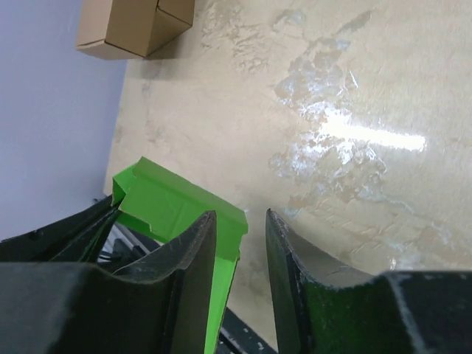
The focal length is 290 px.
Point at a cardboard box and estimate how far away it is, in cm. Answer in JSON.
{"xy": [116, 29], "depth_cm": 39.9}
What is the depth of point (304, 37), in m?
0.302
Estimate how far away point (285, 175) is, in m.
0.305
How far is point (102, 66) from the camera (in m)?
0.658
